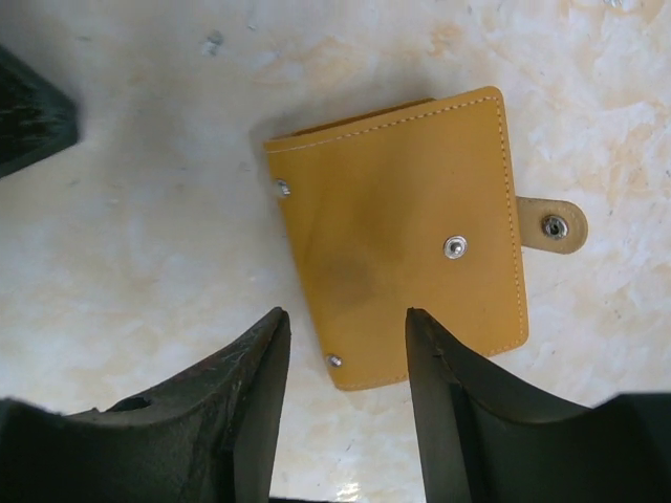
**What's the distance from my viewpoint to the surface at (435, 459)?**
Its depth is about 0.098 metres.

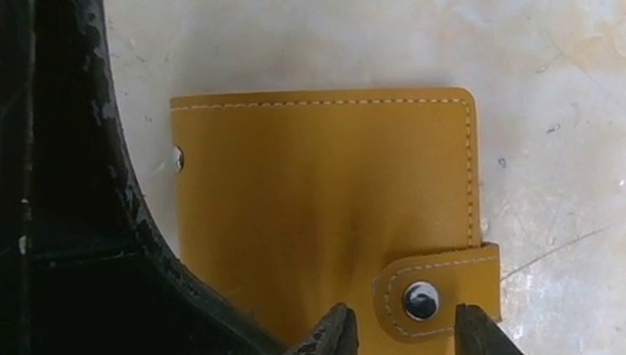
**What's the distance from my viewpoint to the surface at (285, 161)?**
Its depth is about 0.167 metres.

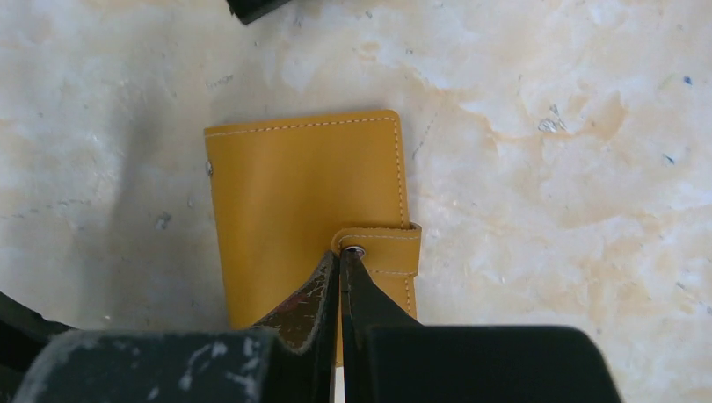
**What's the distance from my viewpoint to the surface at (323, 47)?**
Its depth is about 0.156 metres.

